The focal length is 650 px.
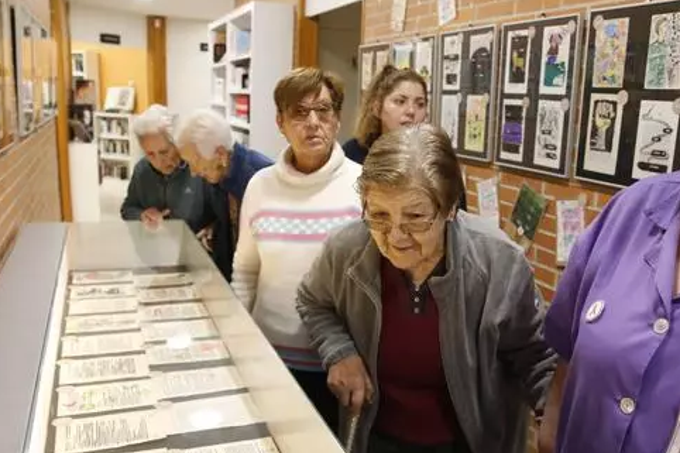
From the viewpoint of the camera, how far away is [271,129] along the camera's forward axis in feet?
20.7

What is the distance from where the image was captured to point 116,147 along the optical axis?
1137 centimetres

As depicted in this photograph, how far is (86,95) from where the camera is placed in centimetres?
1150

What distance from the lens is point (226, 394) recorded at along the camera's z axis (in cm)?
156

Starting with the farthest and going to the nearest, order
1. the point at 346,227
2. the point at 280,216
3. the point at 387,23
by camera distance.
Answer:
the point at 387,23 → the point at 280,216 → the point at 346,227

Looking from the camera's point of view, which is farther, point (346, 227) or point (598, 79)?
point (598, 79)

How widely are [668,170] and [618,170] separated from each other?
0.65 ft

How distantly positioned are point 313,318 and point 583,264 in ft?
2.18

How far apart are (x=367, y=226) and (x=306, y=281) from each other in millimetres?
248

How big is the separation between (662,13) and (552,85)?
1.80 feet

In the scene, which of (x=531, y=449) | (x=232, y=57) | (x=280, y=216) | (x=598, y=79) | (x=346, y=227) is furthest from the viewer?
(x=232, y=57)

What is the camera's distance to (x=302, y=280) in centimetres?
175

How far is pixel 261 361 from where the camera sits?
147cm

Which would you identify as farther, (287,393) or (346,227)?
(346,227)

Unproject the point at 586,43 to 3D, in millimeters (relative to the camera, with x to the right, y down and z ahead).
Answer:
(892, -663, 2366)

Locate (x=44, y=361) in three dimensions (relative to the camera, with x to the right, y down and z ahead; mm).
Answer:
(-605, 278, 1343)

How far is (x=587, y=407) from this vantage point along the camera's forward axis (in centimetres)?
105

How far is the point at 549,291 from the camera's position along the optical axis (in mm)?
2638

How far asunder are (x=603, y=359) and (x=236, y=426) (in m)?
0.80

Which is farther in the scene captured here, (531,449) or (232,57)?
(232,57)

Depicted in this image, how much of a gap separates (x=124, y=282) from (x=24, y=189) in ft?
3.76

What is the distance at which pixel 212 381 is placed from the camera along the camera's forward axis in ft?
5.34

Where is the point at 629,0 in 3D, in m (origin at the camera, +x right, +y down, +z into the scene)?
(0.97, -0.75, 2.18)
